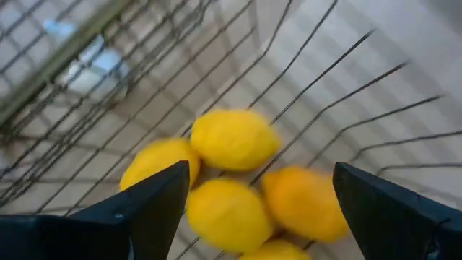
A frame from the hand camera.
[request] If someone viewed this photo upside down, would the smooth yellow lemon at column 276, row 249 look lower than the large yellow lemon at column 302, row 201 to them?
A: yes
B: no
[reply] B
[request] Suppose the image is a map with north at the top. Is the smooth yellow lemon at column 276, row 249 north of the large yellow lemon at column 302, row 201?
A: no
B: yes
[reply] A
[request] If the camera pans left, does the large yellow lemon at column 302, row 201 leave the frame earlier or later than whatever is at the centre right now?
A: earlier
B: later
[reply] A
